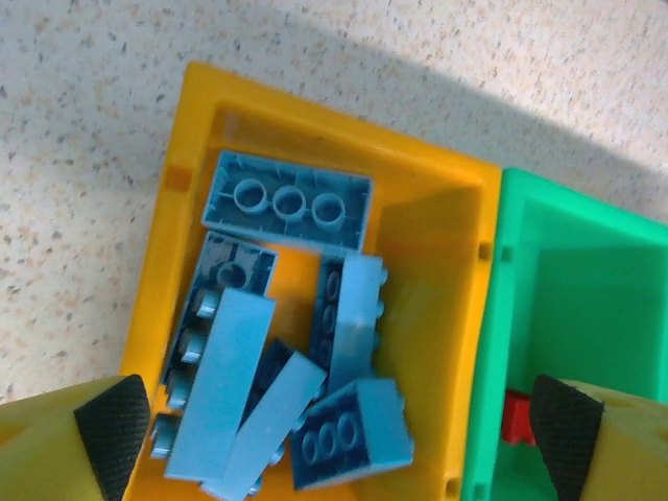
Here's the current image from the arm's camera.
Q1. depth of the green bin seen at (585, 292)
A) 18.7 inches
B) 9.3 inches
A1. B

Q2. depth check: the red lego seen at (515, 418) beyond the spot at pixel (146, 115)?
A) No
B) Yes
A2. B

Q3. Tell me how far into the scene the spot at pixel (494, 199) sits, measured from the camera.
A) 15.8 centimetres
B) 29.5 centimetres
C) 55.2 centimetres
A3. A

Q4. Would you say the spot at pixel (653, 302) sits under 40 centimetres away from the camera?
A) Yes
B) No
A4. A

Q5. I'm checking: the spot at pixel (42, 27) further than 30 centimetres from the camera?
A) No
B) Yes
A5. A

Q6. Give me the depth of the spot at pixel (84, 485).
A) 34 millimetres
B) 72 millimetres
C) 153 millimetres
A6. B

